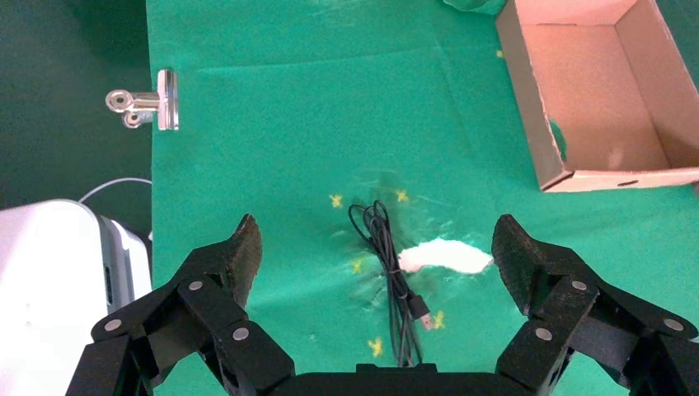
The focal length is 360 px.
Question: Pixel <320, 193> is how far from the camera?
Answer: 361 millimetres

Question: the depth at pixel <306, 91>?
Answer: 398 millimetres

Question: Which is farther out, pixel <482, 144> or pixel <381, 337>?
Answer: Pixel <482, 144>

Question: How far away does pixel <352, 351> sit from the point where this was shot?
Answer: 314 millimetres

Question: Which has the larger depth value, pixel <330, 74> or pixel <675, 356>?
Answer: Pixel <330, 74>

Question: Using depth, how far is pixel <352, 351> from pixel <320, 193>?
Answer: 150 millimetres

